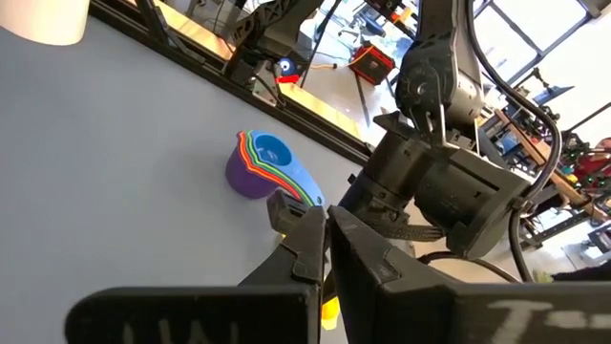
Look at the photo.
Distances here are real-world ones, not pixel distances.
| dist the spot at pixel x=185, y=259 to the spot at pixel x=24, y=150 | 0.188 m. |
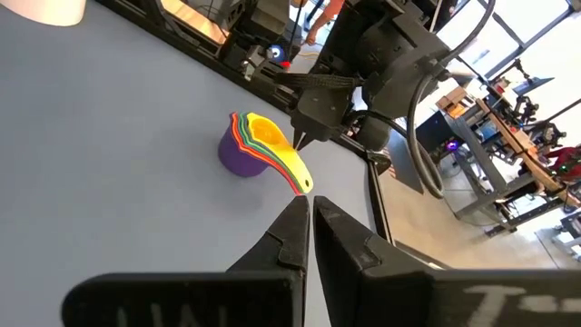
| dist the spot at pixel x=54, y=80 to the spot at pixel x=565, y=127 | 4.360 m. |
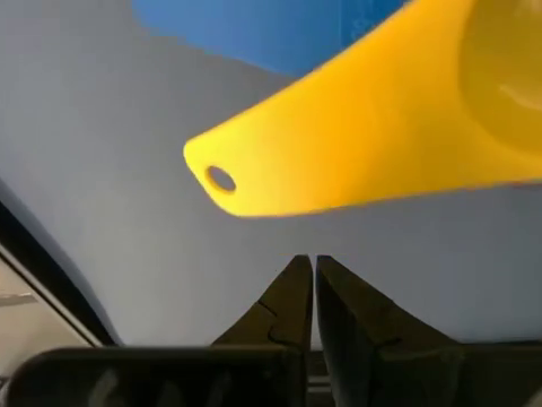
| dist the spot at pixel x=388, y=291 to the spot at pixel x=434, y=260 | 0.032 m. |
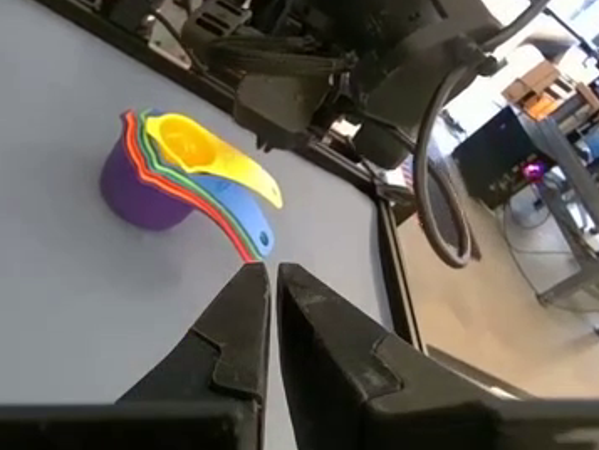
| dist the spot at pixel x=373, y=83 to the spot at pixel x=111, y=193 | 0.220 m. |
